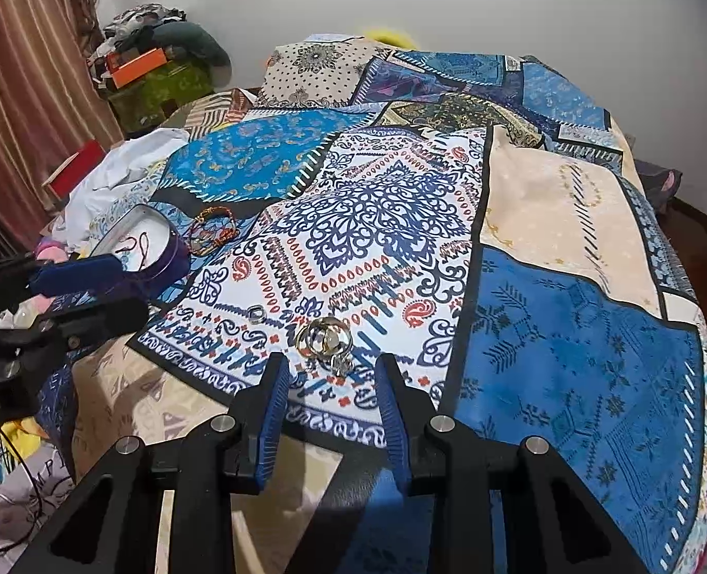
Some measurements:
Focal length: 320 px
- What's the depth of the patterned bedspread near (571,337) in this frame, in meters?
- 0.140 meters
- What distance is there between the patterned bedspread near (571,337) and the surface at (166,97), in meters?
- 1.770 meters
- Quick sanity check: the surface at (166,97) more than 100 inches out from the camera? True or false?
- False
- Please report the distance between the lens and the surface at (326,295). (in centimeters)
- 16.8 centimeters
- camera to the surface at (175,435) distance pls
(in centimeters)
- 11.2 centimeters
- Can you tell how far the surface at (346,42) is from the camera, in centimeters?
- 59.3 centimeters
